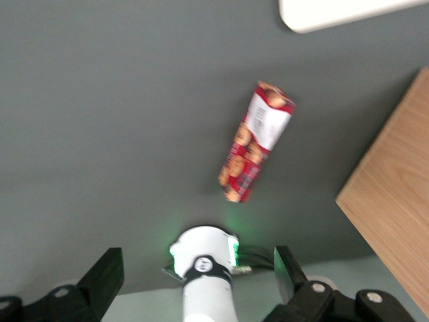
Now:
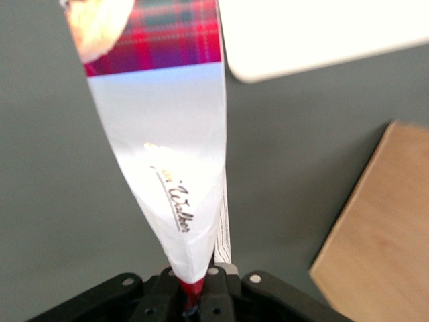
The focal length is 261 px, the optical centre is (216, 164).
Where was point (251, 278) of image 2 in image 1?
on the gripper
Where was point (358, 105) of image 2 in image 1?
[393, 50]
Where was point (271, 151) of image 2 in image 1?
[310, 93]
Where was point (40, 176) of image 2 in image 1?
[130, 109]
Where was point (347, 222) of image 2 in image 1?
[372, 157]
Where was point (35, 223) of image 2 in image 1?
[125, 146]
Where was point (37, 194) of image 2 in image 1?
[127, 124]
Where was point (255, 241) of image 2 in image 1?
[290, 171]
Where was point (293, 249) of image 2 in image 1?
[323, 180]
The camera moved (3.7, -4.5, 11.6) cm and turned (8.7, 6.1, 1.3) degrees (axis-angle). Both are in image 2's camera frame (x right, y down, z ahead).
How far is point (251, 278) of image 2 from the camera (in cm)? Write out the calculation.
Same point in image 1: it moves with the camera, so can't triangulate
Estimated depth ≈ 10.8 cm
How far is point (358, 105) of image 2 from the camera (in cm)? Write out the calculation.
Same point in image 1: (393, 50)
Lens distortion: small
Without the rotation = (393, 50) rotated by (-8.7, -6.1, -1.3) degrees = (346, 97)
Parallax in x = 346 − 358 = -12 px
Pixels from centre = 346 − 216 = 130 px
Depth = (focal length × move right − pixels from centre × move ahead) / parallax = (261 × 3.7 − 130 × 11.6) / (-12) = (965.7 − 1508) / (-12) = -542.3 / (-12) = 45.2 cm
